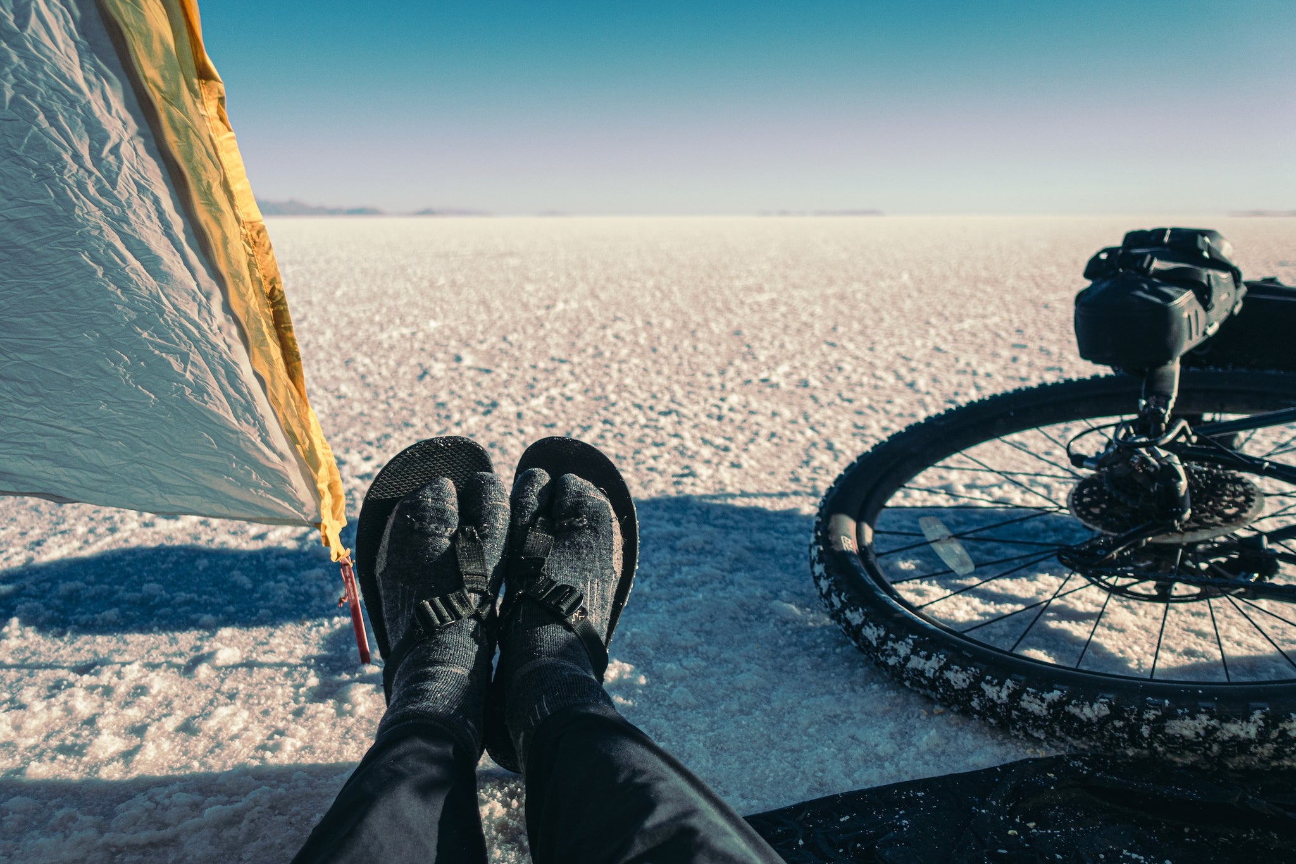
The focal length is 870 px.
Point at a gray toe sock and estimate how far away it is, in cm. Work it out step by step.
Location: (534, 630)
Edge pixels: (524, 765), (576, 477)
Apparent size = sqrt((576 - 524)^2 + (765 - 477)^2) = 293 px
Real size: about 22.5 cm
Distance = focal length * real size / apparent size = 870 * 22.5 / 293 = 66.8 cm
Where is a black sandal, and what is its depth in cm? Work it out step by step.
Location: (557, 591)
Edge pixels: (514, 770), (594, 448)
Apparent size = sqrt((594 - 514)^2 + (770 - 448)^2) = 332 px
Real size: about 27.6 cm
Distance = focal length * real size / apparent size = 870 * 27.6 / 332 = 72.3 cm
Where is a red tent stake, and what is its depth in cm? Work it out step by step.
Location: (355, 606)
Edge pixels: (342, 556), (366, 662)
Apparent size = sqrt((366 - 342)^2 + (662 - 556)^2) = 109 px
Real size: about 9.0 cm
Distance = focal length * real size / apparent size = 870 * 9.0 / 109 = 71.8 cm
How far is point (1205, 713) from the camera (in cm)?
54.9
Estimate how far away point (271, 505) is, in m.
0.752
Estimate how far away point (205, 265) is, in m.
0.653
